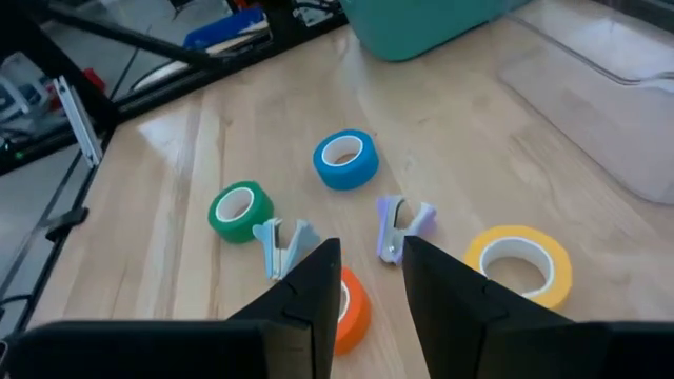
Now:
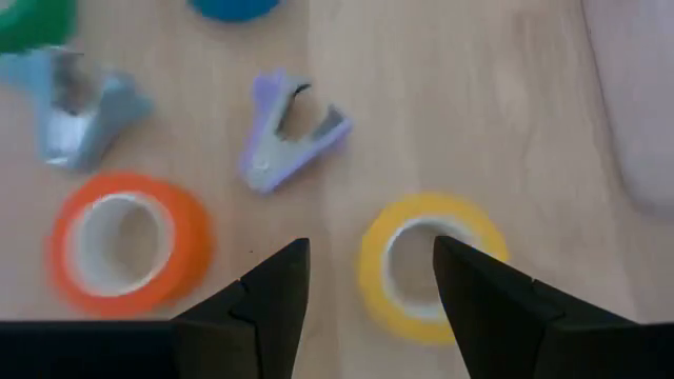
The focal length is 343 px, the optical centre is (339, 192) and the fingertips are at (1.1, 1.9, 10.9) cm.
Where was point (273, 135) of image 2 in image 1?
[393, 227]
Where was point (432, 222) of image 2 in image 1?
[503, 243]
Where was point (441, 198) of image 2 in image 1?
[502, 227]
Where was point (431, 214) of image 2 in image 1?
[500, 237]
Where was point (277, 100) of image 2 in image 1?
[390, 210]
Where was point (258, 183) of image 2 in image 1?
[390, 257]
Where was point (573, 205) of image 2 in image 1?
[606, 216]
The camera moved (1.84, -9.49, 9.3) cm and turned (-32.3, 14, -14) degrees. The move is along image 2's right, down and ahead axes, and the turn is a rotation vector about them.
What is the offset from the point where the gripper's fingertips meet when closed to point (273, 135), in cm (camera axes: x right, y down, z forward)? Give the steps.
Match in image 1: (393, 227)
Lens distortion: small
With the camera's turn undone = (393, 227) rotated by (32.3, -14, 14) degrees = (323, 26)
Parallax in y = 26 − 135 = -109 px
Pixels from centre = 26 − 192 = -166 px
Depth = (focal length × move down − pixels from centre × move ahead) / parallax = (343 × (-9.49) − (-166) × 9.3) / (-109) = (-3255.07 − (-1543.8)) / (-109) = -1711.27 / (-109) = 15.7 cm
Right of the camera = (x − centre x) × depth / focal length = (273 − 339) × 15.7 / 343 = -3.0 cm
Down from the camera = (y − centre y) × depth / focal length = (135 − 192) × 15.7 / 343 = -2.6 cm
From the fingertips = (right, down, depth) − fingertips = (-3.0, -2.6, 15.7) − (1.1, 1.9, 10.9) = (-4.1, -4.5, 4.8) cm
Between the fingers? no
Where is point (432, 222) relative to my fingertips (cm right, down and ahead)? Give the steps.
Match in image 1: (503, 243)
Lens distortion: small
With the camera's turn undone = (503, 243) rotated by (32.3, -14, 14) degrees = (421, 74)
Parallax in y = 74 − 222 = -148 px
Pixels from centre = 74 − 192 = -118 px
Depth = (focal length × move down − pixels from centre × move ahead) / parallax = (343 × (-9.49) − (-118) × 9.3) / (-148) = (-3255.07 − (-1097.4)) / (-148) = -2157.67 / (-148) = 14.6 cm
Right of the camera = (x − centre x) × depth / focal length = (432 − 339) × 14.6 / 343 = 4.0 cm
Down from the camera = (y − centre y) × depth / focal length = (222 − 192) × 14.6 / 343 = 1.3 cm
From the fingertips = (right, down, depth) − fingertips = (4.0, 1.3, 14.6) − (1.1, 1.9, 10.9) = (2.9, -0.6, 3.7) cm
Between the fingers? no
